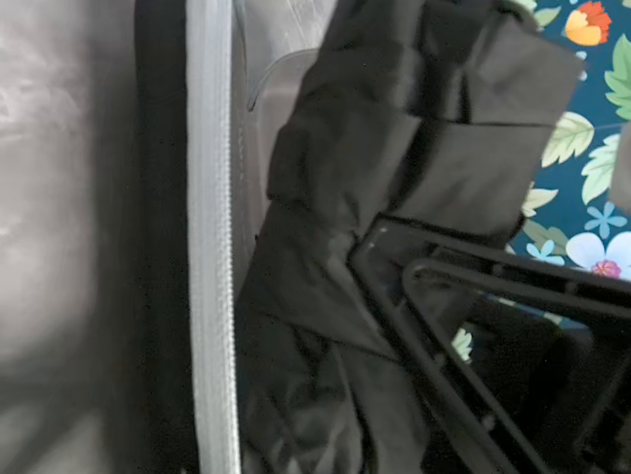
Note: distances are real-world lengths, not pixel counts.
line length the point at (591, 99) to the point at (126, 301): 23.0 inches
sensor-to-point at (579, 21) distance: 22.3 inches
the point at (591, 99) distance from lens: 22.9 inches
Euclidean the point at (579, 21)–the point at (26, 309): 24.2 inches
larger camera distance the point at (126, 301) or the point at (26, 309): the point at (126, 301)
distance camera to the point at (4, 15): 3.6 inches
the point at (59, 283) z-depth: 4.0 inches
